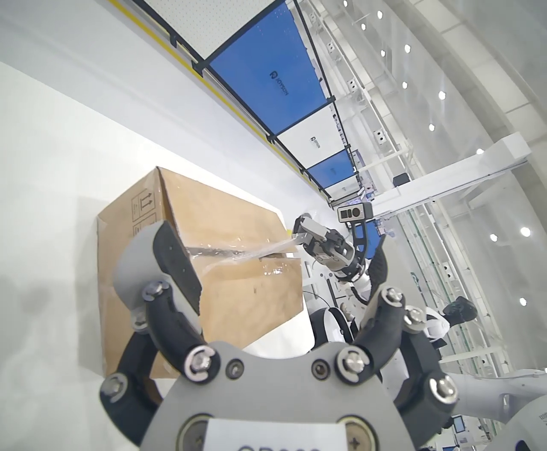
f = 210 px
- Seen from the camera, which is farther off, the spot at (430, 214) or the tape @ (244, 253)?
= spot at (430, 214)
- Of the box @ (200, 213) and the spot at (401, 60), which sits deeper in the scene?
= spot at (401, 60)
- What's the z-distance of the spot at (185, 101) from the camera? Give it in feet. Round it. Number only.
= 6
- Which sits further from the lens, the spot at (439, 51) or the spot at (129, 104)?
= spot at (439, 51)
- distance camera the spot at (386, 65)
Give it in feet. Round it. Number only.
= 20
